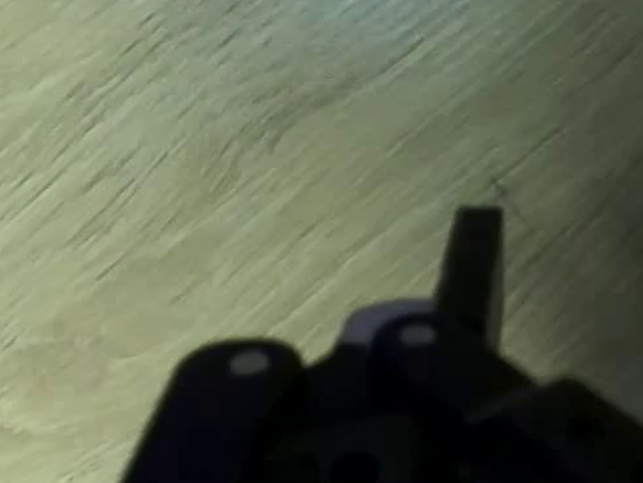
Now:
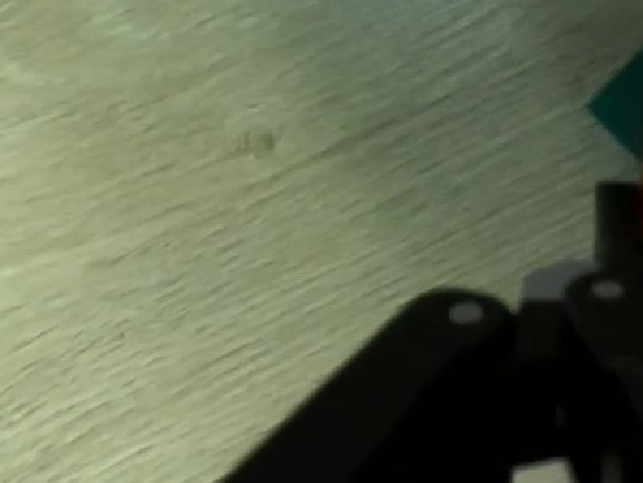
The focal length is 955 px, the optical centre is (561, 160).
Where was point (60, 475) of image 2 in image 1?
out of view
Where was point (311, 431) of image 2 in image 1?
on the gripper
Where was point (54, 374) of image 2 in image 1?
out of view
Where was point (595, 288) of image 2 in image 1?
on the gripper
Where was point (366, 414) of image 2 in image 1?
on the gripper
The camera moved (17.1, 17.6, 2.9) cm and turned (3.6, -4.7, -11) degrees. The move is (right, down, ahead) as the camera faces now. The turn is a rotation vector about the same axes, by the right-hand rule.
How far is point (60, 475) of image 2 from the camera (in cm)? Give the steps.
Match in image 1: out of view, so can't triangulate
Depth by eye: about 25.2 cm
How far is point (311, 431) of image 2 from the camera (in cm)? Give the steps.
Match in image 1: it moves with the camera, so can't triangulate
Depth by eye: about 9.7 cm
